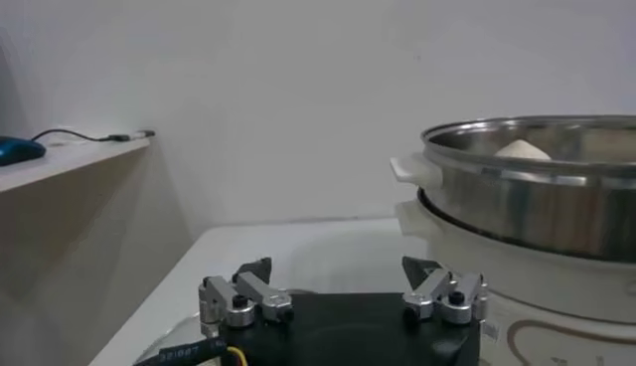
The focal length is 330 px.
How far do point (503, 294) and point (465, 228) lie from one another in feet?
0.21

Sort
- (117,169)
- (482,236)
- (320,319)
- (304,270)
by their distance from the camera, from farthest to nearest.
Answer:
(117,169) → (304,270) → (482,236) → (320,319)

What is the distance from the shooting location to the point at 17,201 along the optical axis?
0.72 metres

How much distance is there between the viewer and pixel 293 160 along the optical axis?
0.67m

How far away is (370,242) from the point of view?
59.6cm

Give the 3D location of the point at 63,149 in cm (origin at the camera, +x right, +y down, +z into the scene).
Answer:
(-44.4, -6.3, 55.6)

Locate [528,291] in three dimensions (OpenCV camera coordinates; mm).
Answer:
(173, 88, 270)

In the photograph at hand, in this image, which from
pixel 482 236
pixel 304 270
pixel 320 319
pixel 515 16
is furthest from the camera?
pixel 515 16

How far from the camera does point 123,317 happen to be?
0.80 meters

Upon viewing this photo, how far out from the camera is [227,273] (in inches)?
20.90

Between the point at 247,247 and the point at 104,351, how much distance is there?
272mm

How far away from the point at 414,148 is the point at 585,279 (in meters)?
0.44

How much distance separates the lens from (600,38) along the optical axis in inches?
22.82

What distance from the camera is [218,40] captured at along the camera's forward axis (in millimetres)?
614

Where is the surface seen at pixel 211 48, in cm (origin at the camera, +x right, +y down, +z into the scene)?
(-21.0, -26.2, 61.9)

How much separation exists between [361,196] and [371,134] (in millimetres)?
130

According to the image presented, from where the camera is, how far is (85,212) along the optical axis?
0.72 meters

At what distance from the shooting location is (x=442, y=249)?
0.33m

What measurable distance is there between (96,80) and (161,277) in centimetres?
44.8

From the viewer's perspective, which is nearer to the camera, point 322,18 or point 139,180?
point 322,18

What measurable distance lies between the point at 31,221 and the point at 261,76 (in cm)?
62.8

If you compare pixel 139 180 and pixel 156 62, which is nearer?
pixel 156 62

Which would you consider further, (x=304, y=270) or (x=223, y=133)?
(x=223, y=133)
